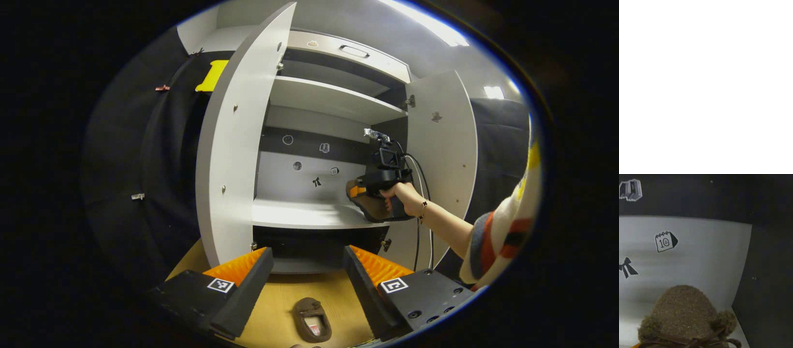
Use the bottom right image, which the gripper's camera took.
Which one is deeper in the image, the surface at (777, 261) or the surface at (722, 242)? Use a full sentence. Comparing the surface at (722, 242) with the surface at (777, 261), the object at greater depth is the surface at (722, 242).
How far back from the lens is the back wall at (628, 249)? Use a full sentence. Seen from the camera, the back wall at (628, 249) lies at a depth of 28 cm.
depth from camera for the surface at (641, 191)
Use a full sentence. The depth of the surface at (641, 191) is 25 cm.
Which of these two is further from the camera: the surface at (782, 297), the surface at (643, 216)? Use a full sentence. Of the two, the surface at (782, 297) and the surface at (643, 216), the farther is the surface at (643, 216).
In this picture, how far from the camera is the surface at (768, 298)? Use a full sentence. The distance from the camera to the surface at (768, 298) comes out to 24 cm.
